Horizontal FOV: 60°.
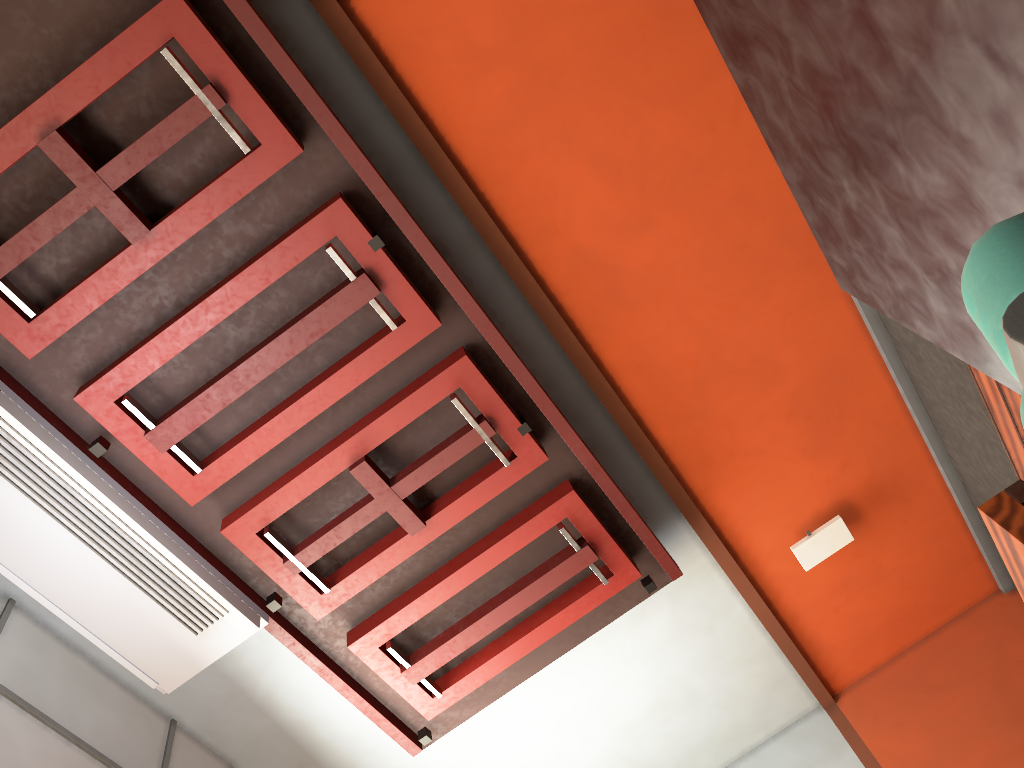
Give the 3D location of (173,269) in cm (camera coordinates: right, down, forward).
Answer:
(-125.1, -42.3, 325.5)

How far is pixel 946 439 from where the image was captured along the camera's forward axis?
4448 millimetres

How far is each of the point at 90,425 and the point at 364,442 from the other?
1.06 metres

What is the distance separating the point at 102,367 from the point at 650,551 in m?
2.49

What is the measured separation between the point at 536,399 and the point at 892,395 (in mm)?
1953

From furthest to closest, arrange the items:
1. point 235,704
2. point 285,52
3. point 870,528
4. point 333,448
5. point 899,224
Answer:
point 870,528 > point 235,704 > point 333,448 > point 285,52 > point 899,224

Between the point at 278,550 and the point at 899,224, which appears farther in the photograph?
the point at 278,550

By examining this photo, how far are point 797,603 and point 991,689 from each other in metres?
1.10

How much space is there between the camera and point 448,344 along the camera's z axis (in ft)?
11.78

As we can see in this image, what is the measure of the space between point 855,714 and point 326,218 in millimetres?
4119

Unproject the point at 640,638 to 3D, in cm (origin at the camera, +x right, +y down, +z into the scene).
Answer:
(69.4, 137.5, 475.7)

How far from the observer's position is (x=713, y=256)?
391.5cm

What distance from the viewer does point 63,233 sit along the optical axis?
3.13 m

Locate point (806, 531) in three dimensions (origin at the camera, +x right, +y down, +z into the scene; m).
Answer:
(1.564, 0.783, 4.677)

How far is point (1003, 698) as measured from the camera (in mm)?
4680

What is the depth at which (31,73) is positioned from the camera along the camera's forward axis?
114.47 inches

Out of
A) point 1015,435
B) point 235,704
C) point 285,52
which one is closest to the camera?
point 1015,435

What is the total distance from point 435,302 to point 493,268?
364 mm

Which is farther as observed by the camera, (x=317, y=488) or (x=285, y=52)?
(x=317, y=488)

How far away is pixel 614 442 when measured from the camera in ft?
13.82

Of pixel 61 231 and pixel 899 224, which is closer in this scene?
pixel 899 224

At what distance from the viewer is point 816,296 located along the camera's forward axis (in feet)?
13.46

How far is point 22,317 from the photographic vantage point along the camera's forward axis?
122.24 inches
